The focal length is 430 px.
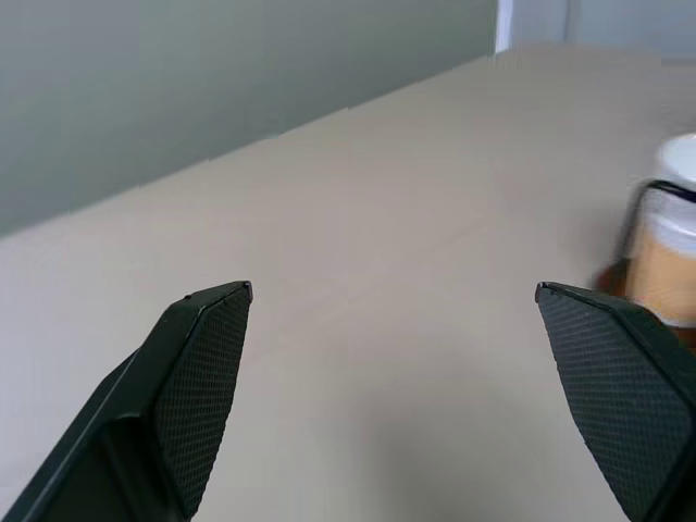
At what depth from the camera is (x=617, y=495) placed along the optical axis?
2.84 inches

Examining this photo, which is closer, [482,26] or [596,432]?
[596,432]

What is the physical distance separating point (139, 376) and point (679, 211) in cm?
29.4

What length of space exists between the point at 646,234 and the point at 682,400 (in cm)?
27.4

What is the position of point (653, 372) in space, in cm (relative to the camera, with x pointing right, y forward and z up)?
(4.6, 6.4, -1.6)

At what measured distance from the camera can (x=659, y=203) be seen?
0.258 metres

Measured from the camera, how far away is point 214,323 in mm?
79

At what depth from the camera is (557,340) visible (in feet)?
0.311

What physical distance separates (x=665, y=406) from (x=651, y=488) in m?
0.014

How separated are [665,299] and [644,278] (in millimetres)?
18

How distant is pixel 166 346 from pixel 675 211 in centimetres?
29.0

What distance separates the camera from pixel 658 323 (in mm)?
71

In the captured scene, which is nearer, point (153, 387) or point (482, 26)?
point (153, 387)

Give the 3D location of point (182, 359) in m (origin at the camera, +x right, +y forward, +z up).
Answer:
(-0.025, 0.065, -0.015)

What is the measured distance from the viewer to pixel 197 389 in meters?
0.070

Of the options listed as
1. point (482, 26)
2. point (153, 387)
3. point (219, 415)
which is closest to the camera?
point (153, 387)

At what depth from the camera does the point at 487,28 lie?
3.218 ft

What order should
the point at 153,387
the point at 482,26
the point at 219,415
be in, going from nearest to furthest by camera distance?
the point at 153,387 → the point at 219,415 → the point at 482,26

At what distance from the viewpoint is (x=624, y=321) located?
0.072m

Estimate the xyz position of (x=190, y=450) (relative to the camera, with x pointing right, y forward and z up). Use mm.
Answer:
(-25, 68, -30)

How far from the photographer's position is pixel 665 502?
6.1 centimetres
